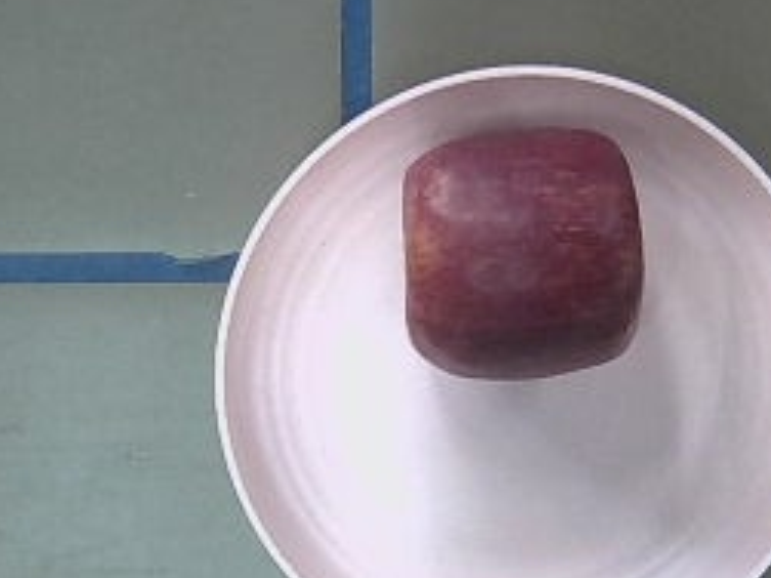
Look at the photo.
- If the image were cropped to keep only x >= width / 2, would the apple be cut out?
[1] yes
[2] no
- [2] no
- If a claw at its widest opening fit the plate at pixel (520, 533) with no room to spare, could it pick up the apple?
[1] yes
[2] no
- [1] yes
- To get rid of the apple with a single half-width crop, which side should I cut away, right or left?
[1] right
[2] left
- [1] right
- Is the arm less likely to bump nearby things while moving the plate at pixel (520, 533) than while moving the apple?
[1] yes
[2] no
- [2] no
